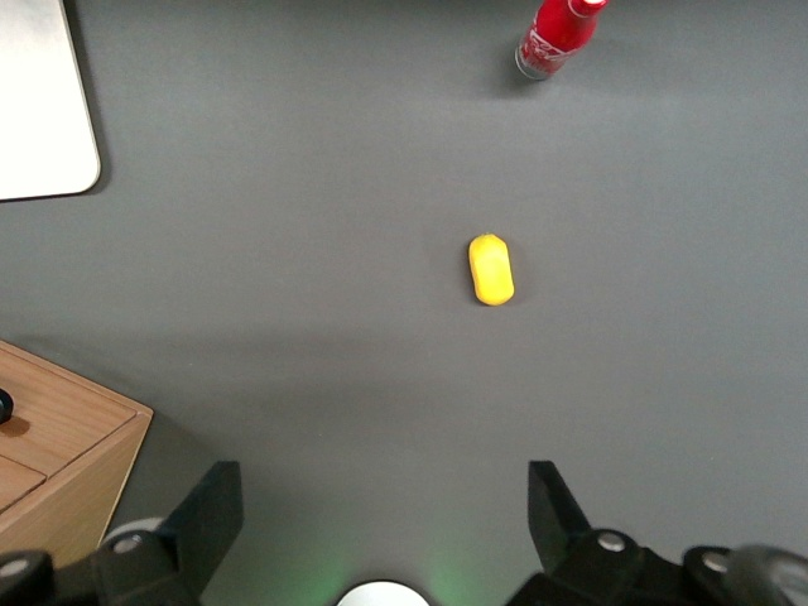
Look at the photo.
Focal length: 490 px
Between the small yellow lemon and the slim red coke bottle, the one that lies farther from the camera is the small yellow lemon.
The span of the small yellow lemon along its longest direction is 8.2 cm.
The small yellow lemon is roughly 4.6 cm across.
